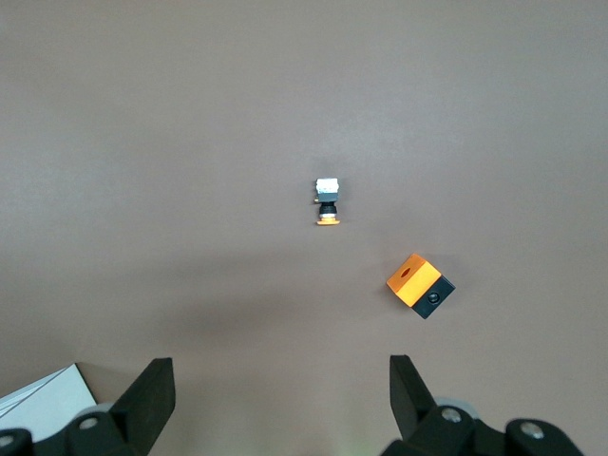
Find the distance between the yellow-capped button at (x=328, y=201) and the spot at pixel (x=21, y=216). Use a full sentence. The 3D distance between the yellow-capped button at (x=328, y=201) and the spot at pixel (x=21, y=216) comes to 540 mm.
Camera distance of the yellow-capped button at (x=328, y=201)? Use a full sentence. From where the picture was taken, the yellow-capped button at (x=328, y=201) is about 609 mm away.
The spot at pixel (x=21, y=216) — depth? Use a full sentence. From the lens, the spot at pixel (x=21, y=216) is about 641 mm away.
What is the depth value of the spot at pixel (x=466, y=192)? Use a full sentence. The z-distance from the camera to the spot at pixel (x=466, y=192) is 625 mm.
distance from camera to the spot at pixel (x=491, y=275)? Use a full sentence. The depth of the spot at pixel (x=491, y=275) is 643 mm.
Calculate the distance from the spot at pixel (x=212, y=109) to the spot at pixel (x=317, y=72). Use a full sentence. The segment joining the spot at pixel (x=212, y=109) and the spot at pixel (x=317, y=72) has a length of 186 mm.
